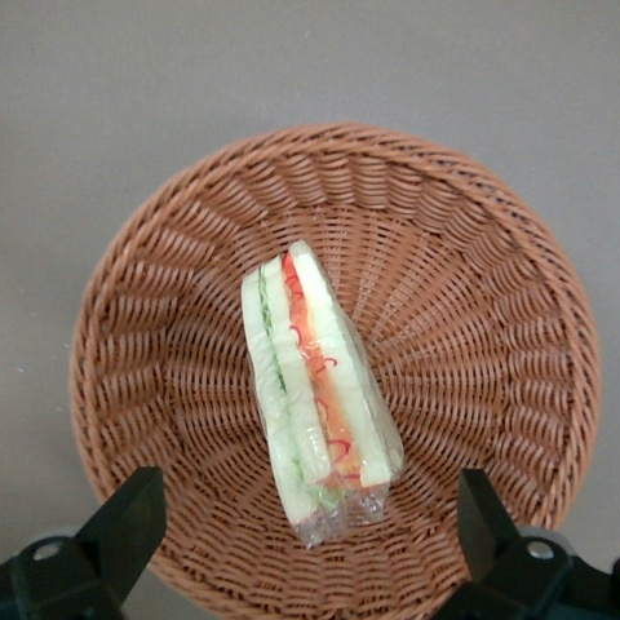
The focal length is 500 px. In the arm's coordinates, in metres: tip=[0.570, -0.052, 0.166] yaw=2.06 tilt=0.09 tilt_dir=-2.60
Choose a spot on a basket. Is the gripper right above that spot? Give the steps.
Basket: pixel (461, 293)
Going straight down, the gripper lands at: (323, 430)
Error right in the picture ~ 0.080 m
Error up in the picture ~ 0.054 m
Picture right, in the arm's axes = (cos(yaw), sin(yaw)) = (cos(2.06), sin(2.06)) = (-0.470, 0.883)
Picture up, in the arm's axes = (-sin(yaw), cos(yaw)) = (-0.883, -0.470)
Move = error right * picture right + error up * picture up = 0.080 * (-0.470, 0.883) + 0.054 * (-0.883, -0.470) = (-0.085, 0.045) m
Target = tip + move = (0.570, -0.052) + (-0.085, 0.045) = (0.485, -0.007) m
Distance to move = sqrt((-0.085)**2 + 0.045**2) = 0.096 m
Lined up (within 0.02 m)? 0.096 >= 0.02, so no
